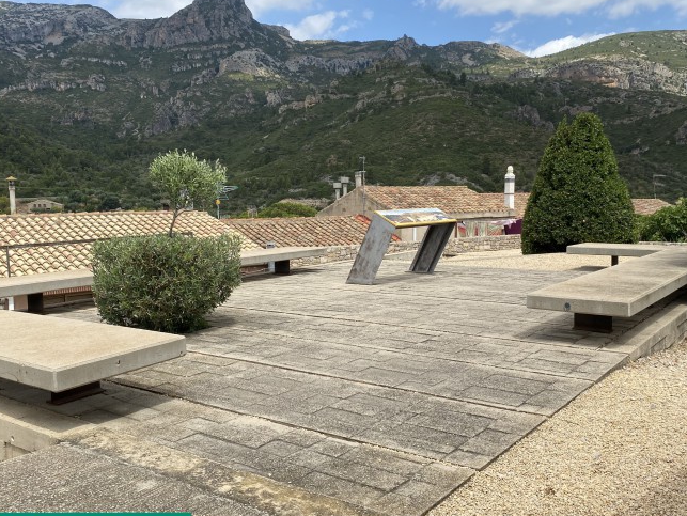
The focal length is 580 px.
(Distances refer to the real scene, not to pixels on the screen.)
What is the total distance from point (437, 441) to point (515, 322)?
3.42m

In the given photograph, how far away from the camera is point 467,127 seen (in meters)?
60.0

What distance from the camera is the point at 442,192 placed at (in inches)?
1199

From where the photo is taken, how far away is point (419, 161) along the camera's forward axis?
54.2 metres

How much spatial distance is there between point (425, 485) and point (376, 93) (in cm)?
7702

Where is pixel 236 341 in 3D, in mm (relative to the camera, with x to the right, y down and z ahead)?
(-1049, 820, 5781)

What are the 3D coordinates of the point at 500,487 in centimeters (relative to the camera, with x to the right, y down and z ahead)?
(74, 109, 274)

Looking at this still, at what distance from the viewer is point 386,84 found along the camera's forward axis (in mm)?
79327

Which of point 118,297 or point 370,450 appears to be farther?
point 118,297

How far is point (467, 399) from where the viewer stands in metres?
3.93

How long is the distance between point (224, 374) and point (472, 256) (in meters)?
11.8

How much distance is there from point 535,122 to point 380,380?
2808 inches

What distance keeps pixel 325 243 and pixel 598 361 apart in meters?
14.6

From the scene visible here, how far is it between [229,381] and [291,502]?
2001 millimetres

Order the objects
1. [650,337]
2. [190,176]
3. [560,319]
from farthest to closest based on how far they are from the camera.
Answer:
[190,176], [560,319], [650,337]

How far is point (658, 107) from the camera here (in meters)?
69.4

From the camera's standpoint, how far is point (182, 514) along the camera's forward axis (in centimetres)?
240

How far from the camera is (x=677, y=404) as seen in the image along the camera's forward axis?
391 cm

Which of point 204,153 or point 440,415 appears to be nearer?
point 440,415

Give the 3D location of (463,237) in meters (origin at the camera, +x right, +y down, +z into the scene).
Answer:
(3.82, -0.65, 18.44)

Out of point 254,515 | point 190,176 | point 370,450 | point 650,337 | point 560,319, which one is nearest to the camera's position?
point 254,515

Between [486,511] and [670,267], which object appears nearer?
[486,511]

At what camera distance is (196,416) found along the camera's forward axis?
3.70 metres
